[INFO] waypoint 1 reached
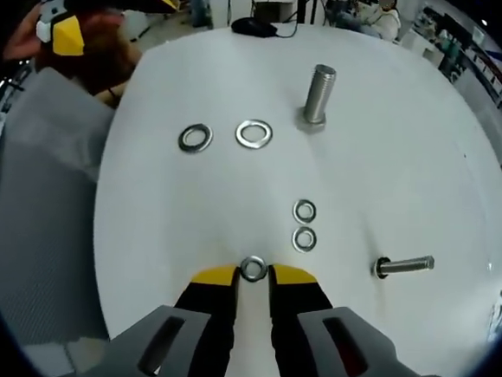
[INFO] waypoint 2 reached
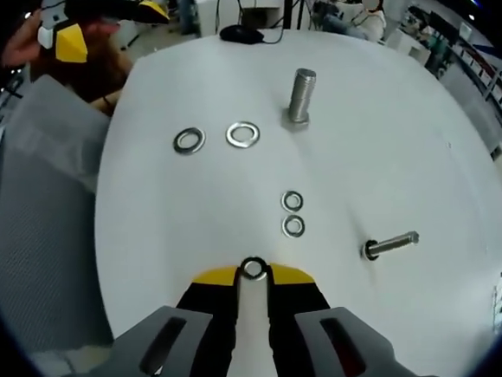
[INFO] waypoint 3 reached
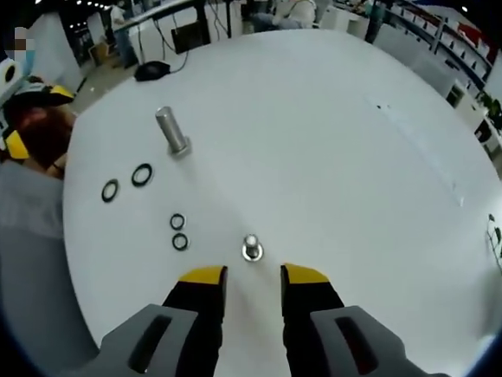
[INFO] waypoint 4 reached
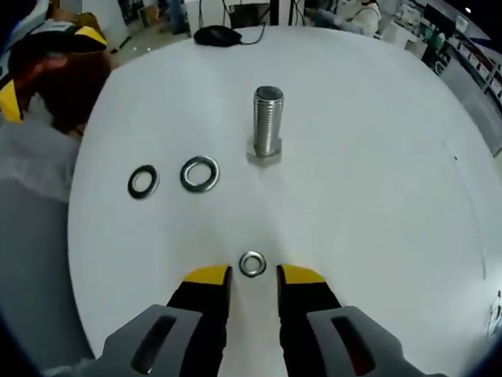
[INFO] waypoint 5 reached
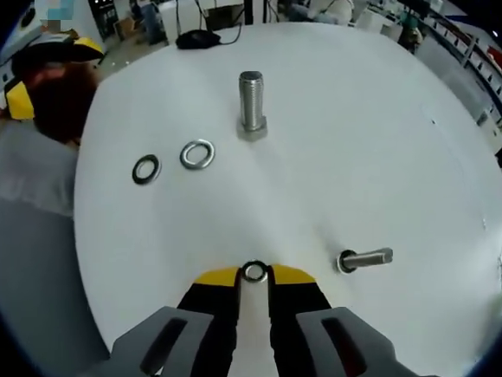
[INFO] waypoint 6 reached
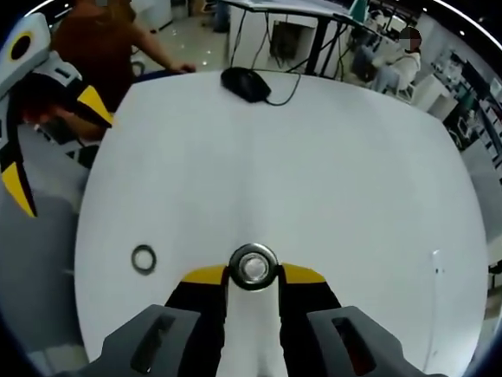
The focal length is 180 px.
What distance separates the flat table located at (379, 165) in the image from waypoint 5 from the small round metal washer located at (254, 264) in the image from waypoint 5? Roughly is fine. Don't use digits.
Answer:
one hundred sixty-three millimetres
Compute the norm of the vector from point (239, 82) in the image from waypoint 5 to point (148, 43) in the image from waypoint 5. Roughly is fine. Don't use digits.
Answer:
four thousand twenty millimetres
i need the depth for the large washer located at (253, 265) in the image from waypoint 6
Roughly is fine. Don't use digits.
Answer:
one hundred twenty-eight millimetres
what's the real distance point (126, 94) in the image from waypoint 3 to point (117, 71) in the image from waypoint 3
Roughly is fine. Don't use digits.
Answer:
three thousand seven hundred millimetres
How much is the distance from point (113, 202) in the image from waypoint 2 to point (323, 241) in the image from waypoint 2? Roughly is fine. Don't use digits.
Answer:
two hundred nine millimetres
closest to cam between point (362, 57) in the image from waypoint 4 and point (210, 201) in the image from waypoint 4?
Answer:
point (210, 201) in the image from waypoint 4
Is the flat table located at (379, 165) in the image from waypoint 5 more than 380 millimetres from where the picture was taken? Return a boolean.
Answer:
false
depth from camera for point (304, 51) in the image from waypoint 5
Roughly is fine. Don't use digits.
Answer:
two hundred seventy-four millimetres
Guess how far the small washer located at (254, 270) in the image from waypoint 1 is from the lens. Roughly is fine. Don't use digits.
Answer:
one hundred twenty-four millimetres
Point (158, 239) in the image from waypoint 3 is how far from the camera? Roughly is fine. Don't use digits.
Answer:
one hundred seventy-one millimetres
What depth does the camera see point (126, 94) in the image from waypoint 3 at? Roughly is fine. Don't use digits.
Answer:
three hundred twenty-three millimetres
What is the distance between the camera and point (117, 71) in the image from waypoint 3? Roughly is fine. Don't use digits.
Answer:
two thousand three hundred twenty-five millimetres
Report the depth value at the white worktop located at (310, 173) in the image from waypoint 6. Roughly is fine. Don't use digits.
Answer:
two hundred forty-three millimetres
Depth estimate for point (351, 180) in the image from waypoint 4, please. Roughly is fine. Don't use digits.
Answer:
one hundred fifty-two millimetres
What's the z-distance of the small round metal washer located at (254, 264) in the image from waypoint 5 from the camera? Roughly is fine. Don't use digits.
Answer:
one hundred thirty millimetres
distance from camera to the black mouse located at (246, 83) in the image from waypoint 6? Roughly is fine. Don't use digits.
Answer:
two hundred ninety-two millimetres
